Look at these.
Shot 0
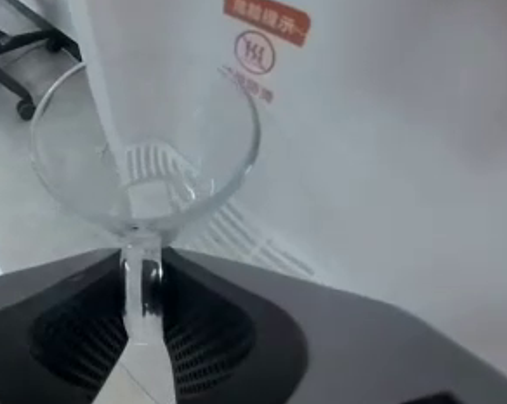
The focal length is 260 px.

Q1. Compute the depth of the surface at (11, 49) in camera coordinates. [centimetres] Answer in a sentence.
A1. The camera is 57 cm from the surface at (11, 49).

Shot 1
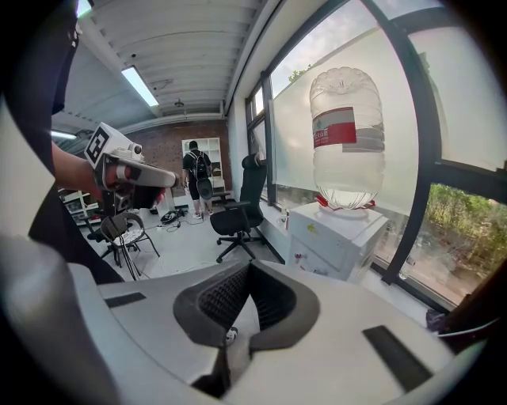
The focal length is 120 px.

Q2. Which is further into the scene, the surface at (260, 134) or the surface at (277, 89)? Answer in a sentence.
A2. It would be the surface at (260, 134).

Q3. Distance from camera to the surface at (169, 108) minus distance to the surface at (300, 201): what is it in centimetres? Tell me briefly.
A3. 89 cm.

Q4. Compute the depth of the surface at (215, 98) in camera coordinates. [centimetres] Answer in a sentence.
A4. It's 252 cm away.

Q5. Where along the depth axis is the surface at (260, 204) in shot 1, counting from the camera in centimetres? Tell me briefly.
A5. Looks like 211 cm.

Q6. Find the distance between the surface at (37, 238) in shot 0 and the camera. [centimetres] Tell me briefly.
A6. Maybe 52 cm.

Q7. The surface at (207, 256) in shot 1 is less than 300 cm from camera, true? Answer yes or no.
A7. yes

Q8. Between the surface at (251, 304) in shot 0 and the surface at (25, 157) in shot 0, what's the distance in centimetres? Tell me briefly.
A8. Just about 81 cm.

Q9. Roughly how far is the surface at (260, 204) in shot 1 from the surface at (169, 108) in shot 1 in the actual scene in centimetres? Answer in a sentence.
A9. They're about 349 cm apart.

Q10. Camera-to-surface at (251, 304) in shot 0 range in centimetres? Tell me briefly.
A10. Roughly 8 cm.

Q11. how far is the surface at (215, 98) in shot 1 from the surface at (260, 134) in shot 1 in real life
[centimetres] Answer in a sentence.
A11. I get 188 cm.

